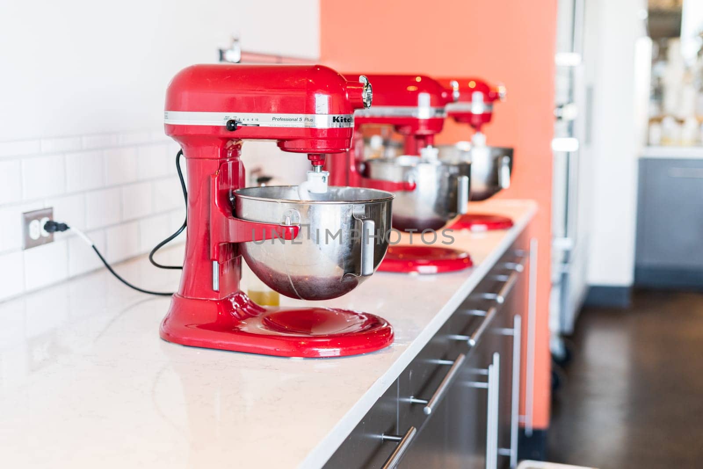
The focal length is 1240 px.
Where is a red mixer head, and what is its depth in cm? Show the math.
Location: (264, 106)
Opposite edges: (166, 105), (370, 105)
Apparent span = 370 - 166 = 204 px
Real span ≈ 29.0 cm
Depth = focal length * real span / apparent span = 1240 * 29.0 / 204 = 176.3 cm
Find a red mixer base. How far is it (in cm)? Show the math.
Location: (273, 328)
Opposite edges: (163, 321), (391, 336)
Apparent span = sqrt((391 - 163)^2 + (336 - 321)^2) = 228 px
Real span ≈ 33.2 cm
Depth = focal length * real span / apparent span = 1240 * 33.2 / 228 = 180.6 cm
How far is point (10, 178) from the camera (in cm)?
204.6
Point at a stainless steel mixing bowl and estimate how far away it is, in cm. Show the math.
Location: (318, 239)
Opposite edges: (240, 245), (387, 238)
Apparent span = sqrt((387 - 240)^2 + (245 - 238)^2) = 147 px
Real span ≈ 21.0 cm
Depth = focal length * real span / apparent span = 1240 * 21.0 / 147 = 177.1 cm
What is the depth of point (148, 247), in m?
2.476
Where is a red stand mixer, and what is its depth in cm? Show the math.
Location: (272, 214)
Opposite edges: (253, 66), (289, 355)
Apparent span = sqrt((289 - 253)^2 + (355 - 66)^2) = 291 px
Real span ≈ 41.8 cm
Depth = focal length * real span / apparent span = 1240 * 41.8 / 291 = 178.1 cm
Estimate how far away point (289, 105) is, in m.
1.750
